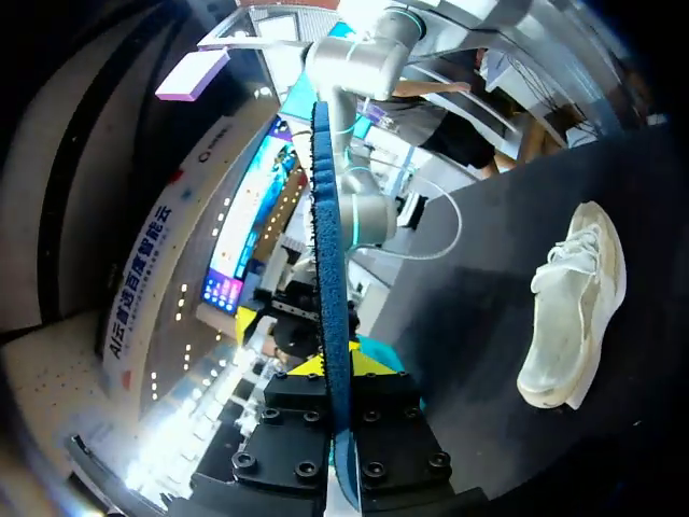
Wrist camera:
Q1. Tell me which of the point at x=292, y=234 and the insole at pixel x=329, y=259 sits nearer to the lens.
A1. The insole at pixel x=329, y=259

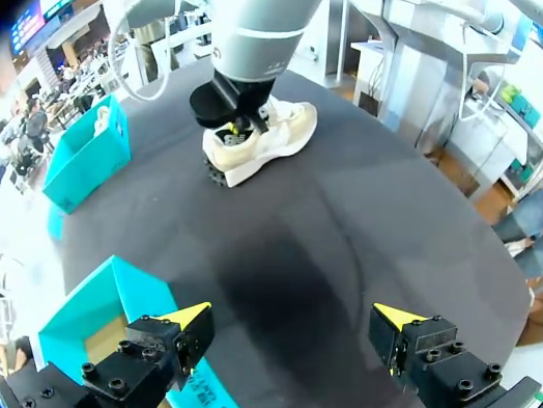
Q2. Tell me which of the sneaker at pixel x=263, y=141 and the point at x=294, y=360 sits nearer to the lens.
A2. The point at x=294, y=360

